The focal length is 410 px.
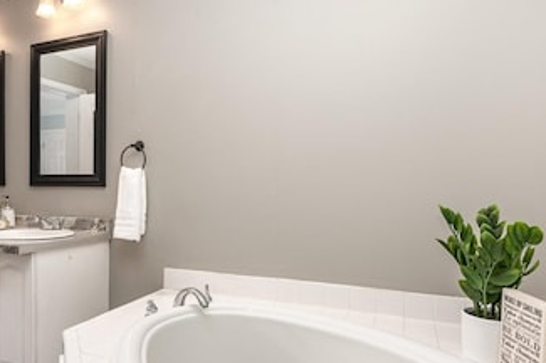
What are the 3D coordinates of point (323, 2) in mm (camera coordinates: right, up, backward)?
(191, 764, -1855)

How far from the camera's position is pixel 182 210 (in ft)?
6.67

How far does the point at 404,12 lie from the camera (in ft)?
5.82

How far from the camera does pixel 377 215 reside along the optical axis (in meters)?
1.78

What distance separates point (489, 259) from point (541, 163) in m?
0.53

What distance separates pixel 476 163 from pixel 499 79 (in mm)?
310

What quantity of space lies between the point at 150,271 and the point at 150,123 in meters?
0.78

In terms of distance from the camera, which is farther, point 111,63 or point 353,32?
point 111,63

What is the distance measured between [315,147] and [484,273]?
80 centimetres

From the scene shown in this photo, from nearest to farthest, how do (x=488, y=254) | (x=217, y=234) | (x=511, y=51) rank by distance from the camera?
1. (x=488, y=254)
2. (x=511, y=51)
3. (x=217, y=234)

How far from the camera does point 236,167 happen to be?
1.95 meters

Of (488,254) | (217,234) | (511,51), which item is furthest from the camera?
(217,234)

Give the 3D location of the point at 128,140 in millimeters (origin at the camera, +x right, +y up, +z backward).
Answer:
(-789, 220, -2115)

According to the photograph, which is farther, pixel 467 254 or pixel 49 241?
pixel 49 241

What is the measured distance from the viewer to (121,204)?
80.0 inches

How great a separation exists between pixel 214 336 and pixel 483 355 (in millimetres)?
832

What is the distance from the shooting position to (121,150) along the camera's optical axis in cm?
213

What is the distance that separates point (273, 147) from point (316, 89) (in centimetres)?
31

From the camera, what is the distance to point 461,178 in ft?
5.61

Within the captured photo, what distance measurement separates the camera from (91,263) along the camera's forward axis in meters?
2.02

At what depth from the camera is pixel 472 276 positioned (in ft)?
4.44

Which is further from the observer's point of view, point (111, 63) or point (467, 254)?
point (111, 63)

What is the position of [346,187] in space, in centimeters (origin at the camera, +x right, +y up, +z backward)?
(29, -3, -182)
